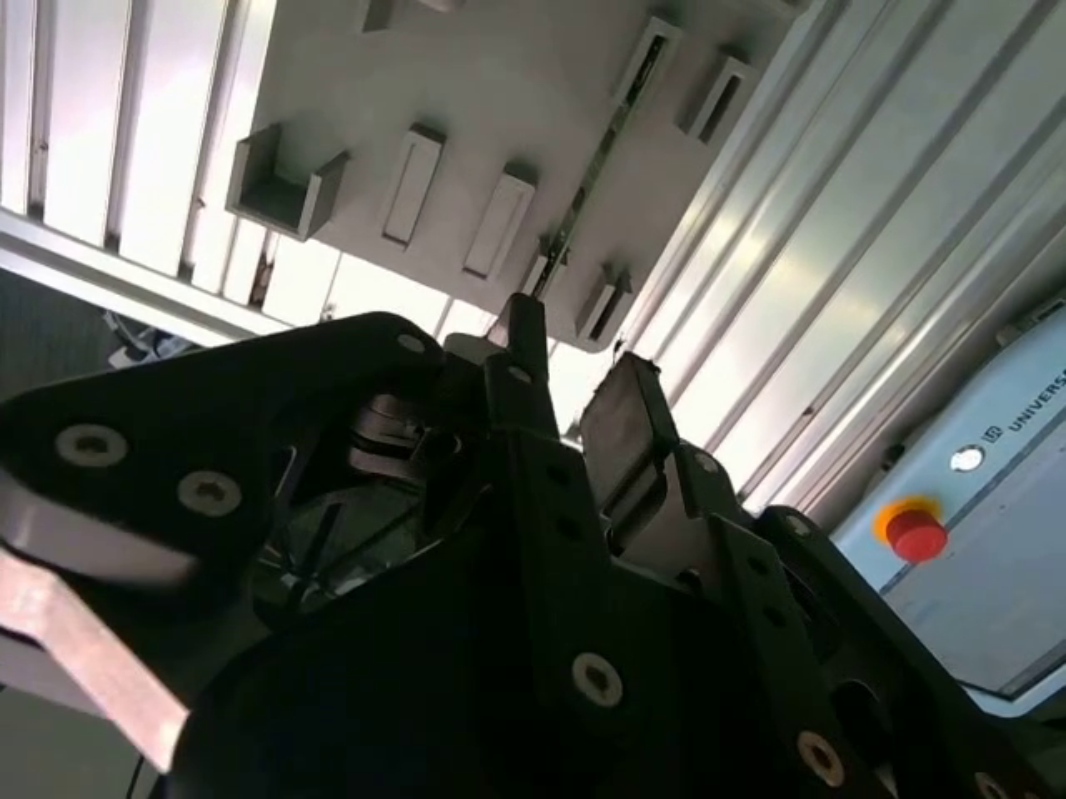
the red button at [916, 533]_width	2.9 cm
